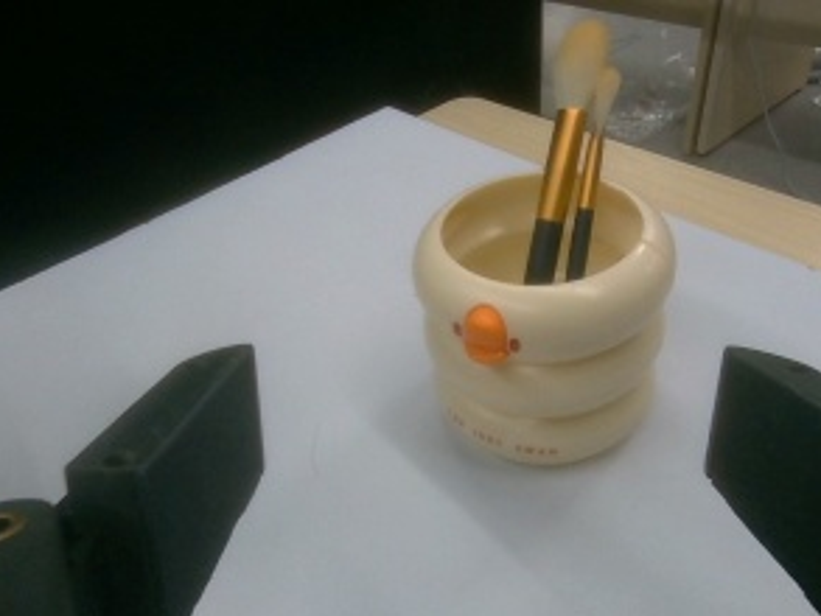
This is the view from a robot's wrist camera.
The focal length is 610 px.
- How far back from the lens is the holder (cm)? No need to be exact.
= 21
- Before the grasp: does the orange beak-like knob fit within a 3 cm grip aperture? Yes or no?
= Yes.
